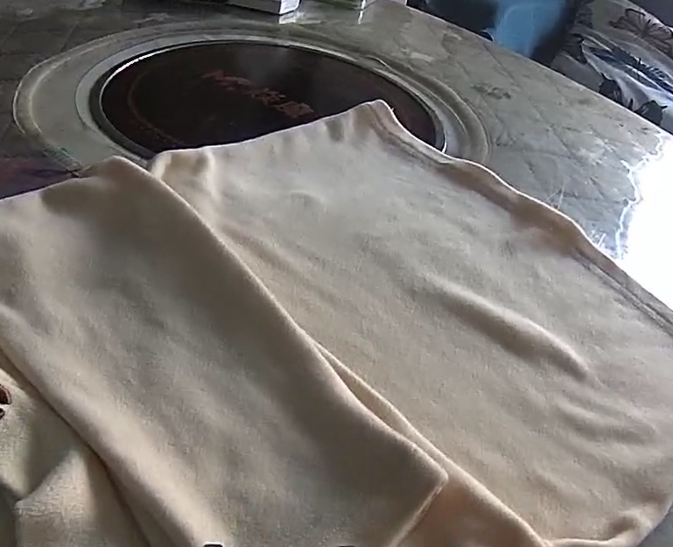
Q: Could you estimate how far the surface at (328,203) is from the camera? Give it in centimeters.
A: 33.0 centimeters.
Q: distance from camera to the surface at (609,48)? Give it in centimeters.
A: 171.4 centimeters.
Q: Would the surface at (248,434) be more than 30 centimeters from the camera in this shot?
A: No.
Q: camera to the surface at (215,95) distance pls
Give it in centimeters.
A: 43.5 centimeters.
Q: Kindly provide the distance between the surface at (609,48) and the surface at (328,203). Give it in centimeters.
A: 172.8 centimeters.
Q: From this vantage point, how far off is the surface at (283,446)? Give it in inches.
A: 7.7 inches.
